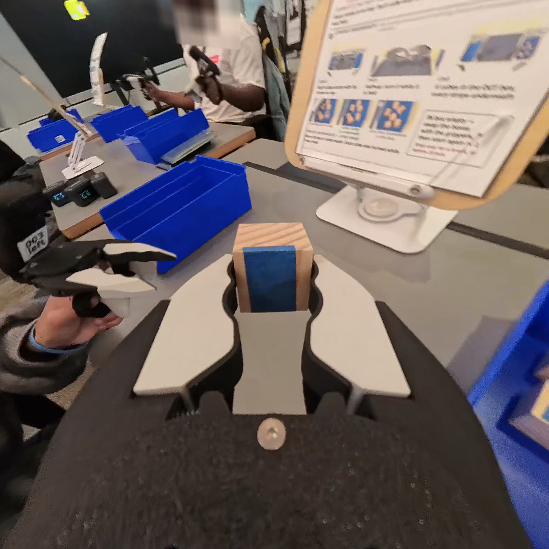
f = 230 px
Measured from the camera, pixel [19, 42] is 268.8 cm away.
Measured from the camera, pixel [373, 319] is 8.3 cm away.
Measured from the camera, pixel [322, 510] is 4.0 cm away.
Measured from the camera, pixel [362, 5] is 29.7 cm away.
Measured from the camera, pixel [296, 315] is 35.1 cm away.
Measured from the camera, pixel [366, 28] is 29.8 cm away.
